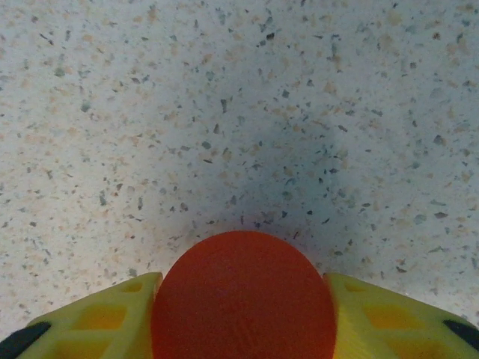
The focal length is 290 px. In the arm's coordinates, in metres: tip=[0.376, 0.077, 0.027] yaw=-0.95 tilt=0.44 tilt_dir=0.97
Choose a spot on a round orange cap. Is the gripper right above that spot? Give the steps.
Round orange cap: pixel (244, 289)
Spot straight below the gripper: (244, 291)
Gap right in the image ≈ 0.002 m
Gap up in the image ≈ 0.006 m
Image right, in the arm's axes = (cos(yaw), sin(yaw)) = (cos(-0.95), sin(-0.95)) = (0.582, -0.813)
Image up, in the arm's axes = (-sin(yaw), cos(yaw)) = (0.813, 0.582)
Move = gap right × image right + gap up × image up = 0.002 × (0.582, -0.813) + 0.006 × (0.813, 0.582) = (0.006, 0.002) m
Goal = tip + move = (0.376, 0.077) + (0.006, 0.002) = (0.382, 0.079) m
Distance to move = √(0.006² + 0.002²) = 0.006 m
Lined up (within 0.02 m)? 0.006 < 0.02, so yes
